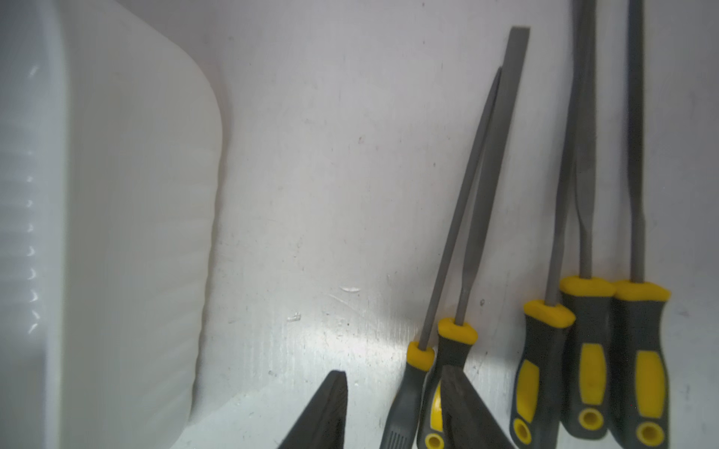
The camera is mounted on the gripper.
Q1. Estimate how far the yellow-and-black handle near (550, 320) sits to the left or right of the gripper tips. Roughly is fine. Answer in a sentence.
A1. The side offset from the fingertips to the yellow-and-black handle near (550, 320) works out to 0.07 m to the right.

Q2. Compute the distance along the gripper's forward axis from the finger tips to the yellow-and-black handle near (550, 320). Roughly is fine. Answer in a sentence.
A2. Moving straight along its axis, the tool tip reaches the level of the yellow-and-black handle near (550, 320) after 0.01 m.

